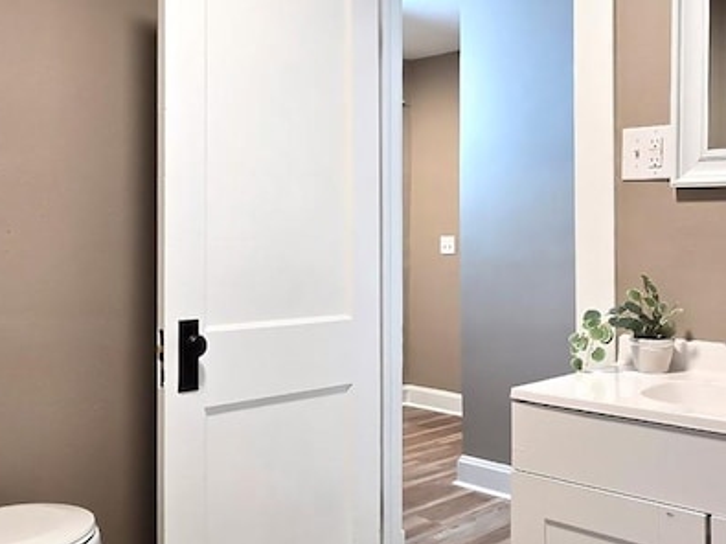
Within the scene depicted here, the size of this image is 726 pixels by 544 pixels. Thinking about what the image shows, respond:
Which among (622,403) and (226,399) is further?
(226,399)

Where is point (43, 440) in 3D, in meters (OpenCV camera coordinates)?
(-0.85, 0.45, 2.14)

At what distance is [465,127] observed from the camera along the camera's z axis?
364cm

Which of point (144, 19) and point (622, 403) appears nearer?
point (622, 403)

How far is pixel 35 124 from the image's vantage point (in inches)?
82.7

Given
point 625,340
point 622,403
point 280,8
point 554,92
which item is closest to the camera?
point 622,403

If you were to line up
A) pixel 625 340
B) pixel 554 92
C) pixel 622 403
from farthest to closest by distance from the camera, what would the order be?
pixel 554 92 → pixel 625 340 → pixel 622 403

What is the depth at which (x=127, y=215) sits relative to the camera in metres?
2.29

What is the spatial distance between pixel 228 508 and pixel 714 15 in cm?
171

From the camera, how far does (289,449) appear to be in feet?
7.30

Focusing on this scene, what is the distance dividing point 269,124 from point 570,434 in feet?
3.89

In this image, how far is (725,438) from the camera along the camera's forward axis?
4.20ft

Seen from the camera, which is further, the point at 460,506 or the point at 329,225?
the point at 460,506

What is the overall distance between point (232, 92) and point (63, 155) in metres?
0.50

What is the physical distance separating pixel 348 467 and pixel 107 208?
3.41 feet

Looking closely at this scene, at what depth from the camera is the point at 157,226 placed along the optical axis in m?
2.14

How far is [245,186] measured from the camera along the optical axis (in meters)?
2.11

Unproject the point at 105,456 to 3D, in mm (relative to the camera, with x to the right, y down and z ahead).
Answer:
(-732, 526, 2274)

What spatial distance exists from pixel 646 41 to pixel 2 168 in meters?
1.64

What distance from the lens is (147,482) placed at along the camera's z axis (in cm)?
237

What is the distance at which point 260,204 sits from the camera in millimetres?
2142

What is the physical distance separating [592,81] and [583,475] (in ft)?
3.17

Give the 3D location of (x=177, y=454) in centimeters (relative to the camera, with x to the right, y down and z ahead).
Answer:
(-46, 46, 199)
